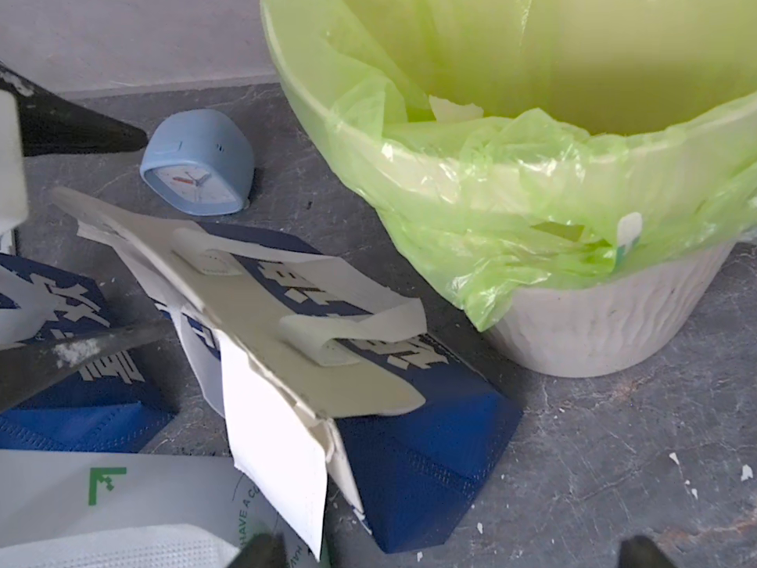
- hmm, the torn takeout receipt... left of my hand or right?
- Left
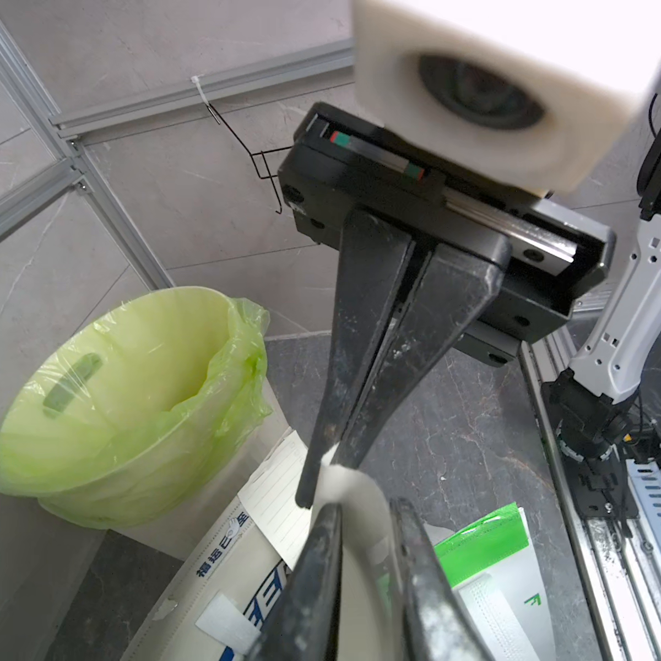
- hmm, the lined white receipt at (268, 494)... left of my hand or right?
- Left
